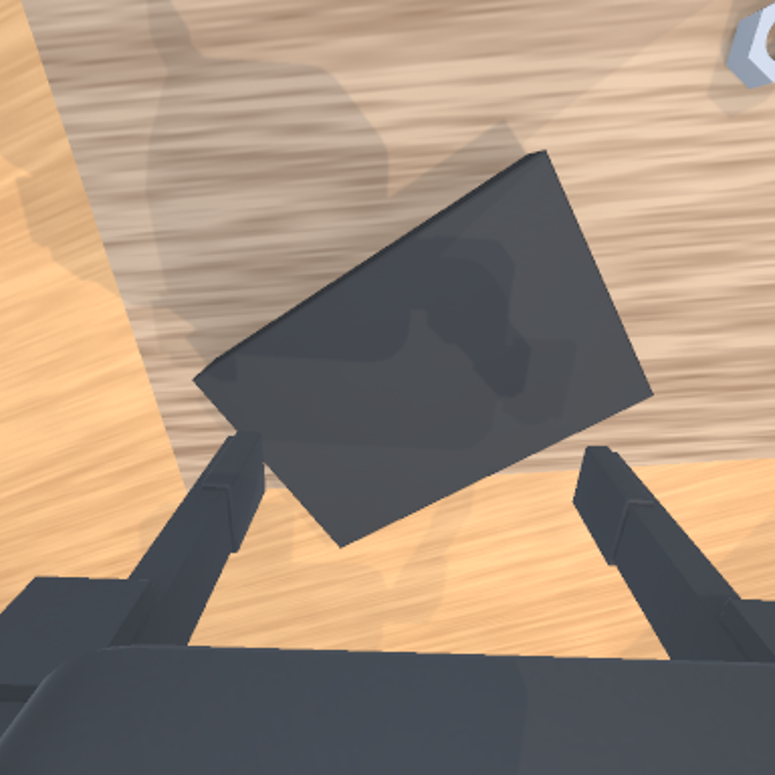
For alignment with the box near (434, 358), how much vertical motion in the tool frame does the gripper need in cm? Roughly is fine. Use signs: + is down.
-2
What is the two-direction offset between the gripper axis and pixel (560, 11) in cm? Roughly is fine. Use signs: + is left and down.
-4, -12
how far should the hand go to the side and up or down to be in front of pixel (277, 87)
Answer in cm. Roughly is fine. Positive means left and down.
4, -10
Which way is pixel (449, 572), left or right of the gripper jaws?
right
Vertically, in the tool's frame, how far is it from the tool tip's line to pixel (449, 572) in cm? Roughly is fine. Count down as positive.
10
